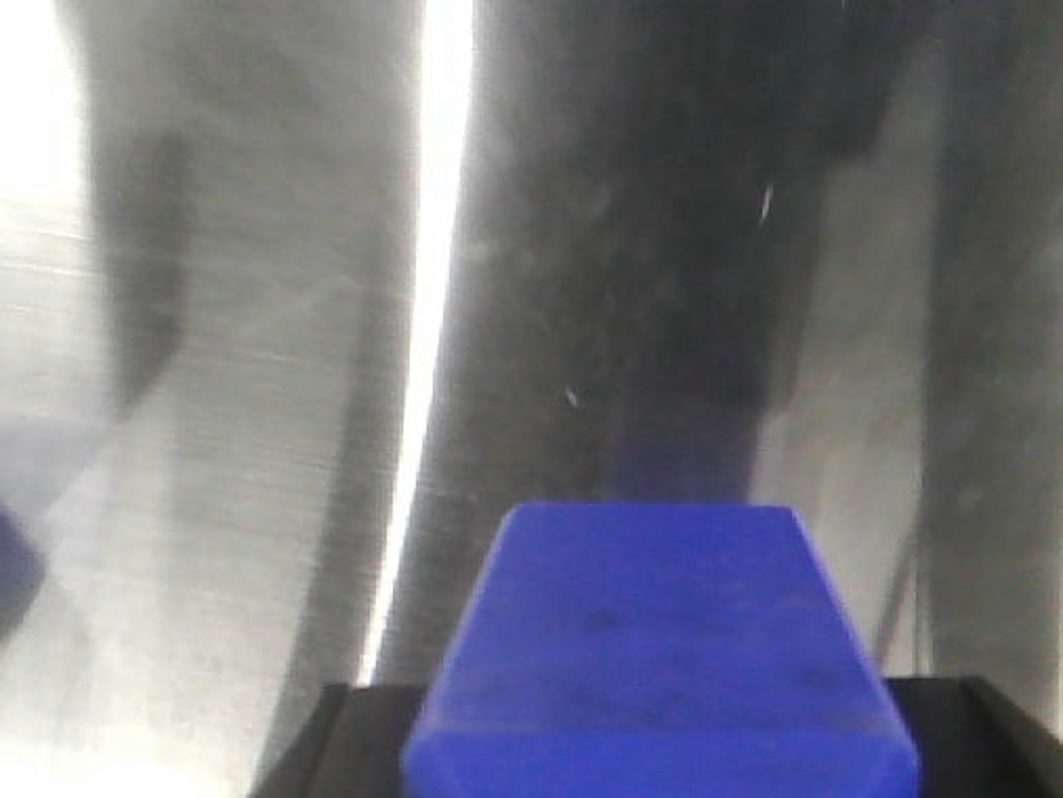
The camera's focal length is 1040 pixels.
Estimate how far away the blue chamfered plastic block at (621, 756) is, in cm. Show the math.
Actual size ≈ 4.0 cm
Opposite edges: (404, 756), (914, 756)
Apparent size = 914 - 404 = 510 px
Distance = focal length · actual size / apparent size = 1040 · 4.0 / 510 = 8.2 cm
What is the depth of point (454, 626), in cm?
22.4
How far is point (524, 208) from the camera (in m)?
0.217
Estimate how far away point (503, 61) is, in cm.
21.4
